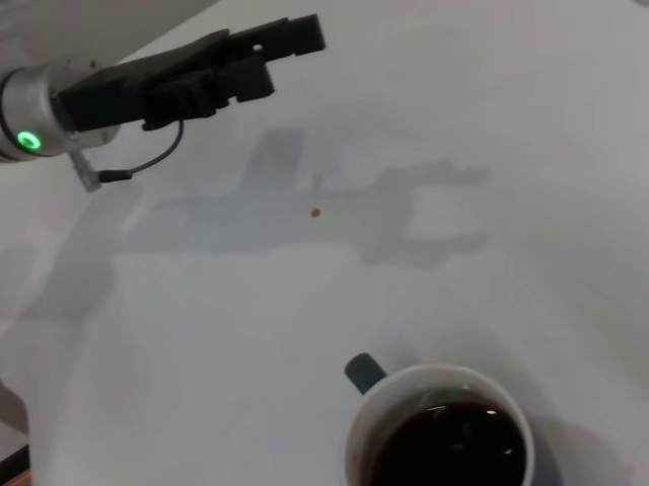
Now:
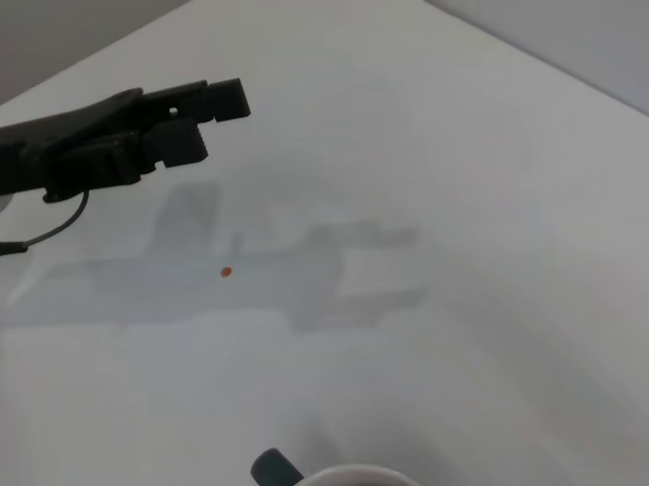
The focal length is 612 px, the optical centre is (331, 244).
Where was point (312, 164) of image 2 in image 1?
[391, 110]
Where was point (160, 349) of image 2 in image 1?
[244, 276]
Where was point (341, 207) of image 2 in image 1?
[415, 150]
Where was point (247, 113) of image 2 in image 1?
[323, 47]
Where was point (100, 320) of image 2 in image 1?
[194, 249]
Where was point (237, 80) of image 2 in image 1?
[314, 15]
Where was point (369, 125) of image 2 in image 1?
[449, 71]
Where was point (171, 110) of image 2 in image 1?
[255, 47]
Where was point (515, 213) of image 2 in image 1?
[589, 155]
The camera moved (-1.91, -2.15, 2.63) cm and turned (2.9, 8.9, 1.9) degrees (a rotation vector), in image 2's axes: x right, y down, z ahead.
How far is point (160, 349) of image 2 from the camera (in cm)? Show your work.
Same point in image 1: (244, 276)
Lens distortion: small
With the camera's turn undone = (244, 276) rotated by (-2.9, -8.9, -1.9) degrees = (145, 314)
Disparity in y = 314 - 349 = -35 px
Pixels from centre = 314 - 244 = 70 px
Depth = (focal length × move down - pixels from centre × move ahead) / disparity = (612 × (-2.15) - 70 × 2.63) / (-35) = (-1315.8 - 184.1) / (-35) = -1499.9 / (-35) = 42.9 cm
